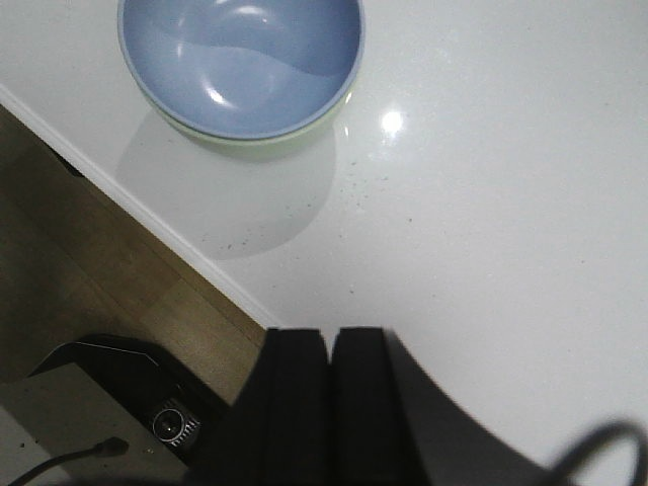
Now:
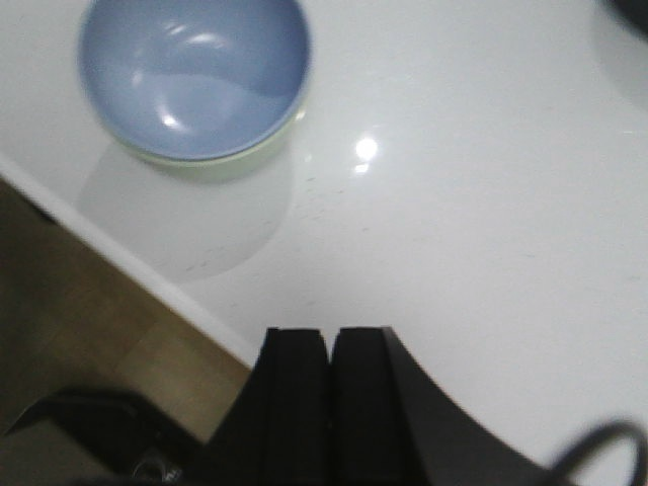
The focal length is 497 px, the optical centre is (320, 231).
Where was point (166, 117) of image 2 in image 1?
[207, 91]
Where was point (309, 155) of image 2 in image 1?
[351, 137]
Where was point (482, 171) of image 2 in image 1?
[531, 164]
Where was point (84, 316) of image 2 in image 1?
[110, 267]
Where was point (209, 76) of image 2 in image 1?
[253, 49]
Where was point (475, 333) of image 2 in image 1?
[511, 333]
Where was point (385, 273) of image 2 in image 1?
[422, 266]
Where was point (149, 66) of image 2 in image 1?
[193, 36]
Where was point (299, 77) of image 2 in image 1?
[349, 58]
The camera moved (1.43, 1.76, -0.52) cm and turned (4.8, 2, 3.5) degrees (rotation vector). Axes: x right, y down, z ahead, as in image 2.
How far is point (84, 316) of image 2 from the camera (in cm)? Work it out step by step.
Match in image 1: (110, 267)
Lens distortion: small
Without the rotation = (110, 267) rotated by (-4.8, -2, -3.5) degrees = (91, 324)
Shift in y = 324 - 316 = 8 px, too small to triangulate
Depth by eye ≈ 106.6 cm
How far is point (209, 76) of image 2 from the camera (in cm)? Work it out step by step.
Match in image 1: (253, 49)
Lens distortion: small
Without the rotation = (253, 49) rotated by (-4.8, -2, -3.5) degrees = (228, 99)
Shift in y = 99 - 76 = 23 px
Pixels from centre = 99 - 231 = -132 px
Depth = (focal length · move down - pixels from centre · move ahead) / shift = (497 · 1.76 - (-132) · (-0.52)) / 23 = (874.72 - 68.64) / 23 = 806.08 / 23 = 35.0 cm
